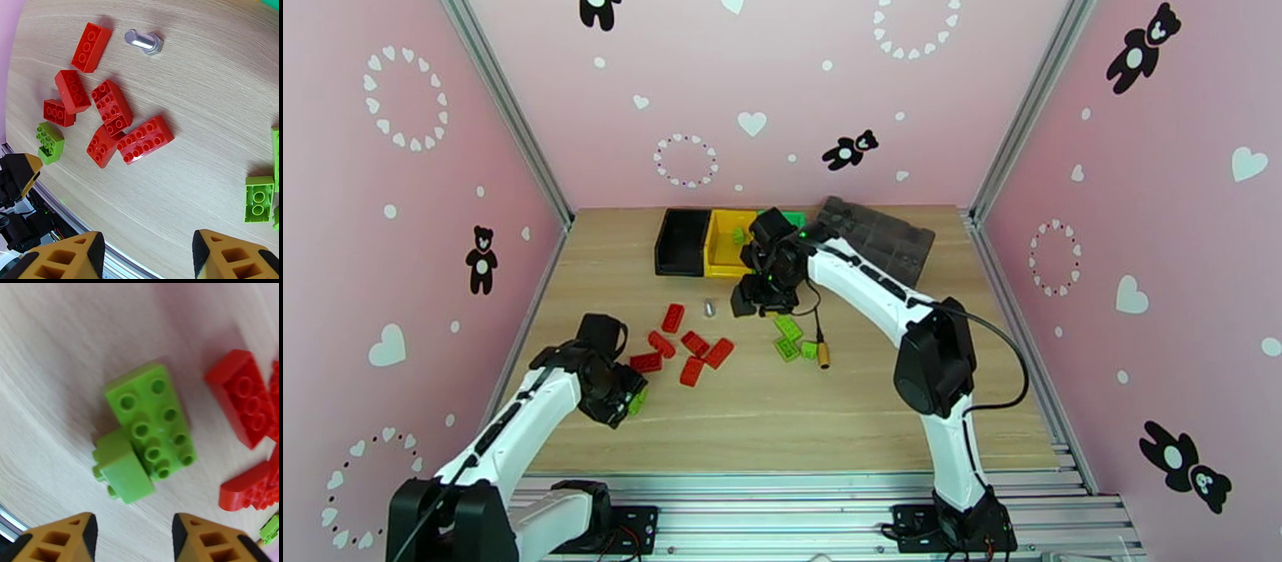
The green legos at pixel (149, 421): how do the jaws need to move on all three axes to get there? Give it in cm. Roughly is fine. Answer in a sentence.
Move the gripper 1 cm to the right, 4 cm up and 3 cm forward.
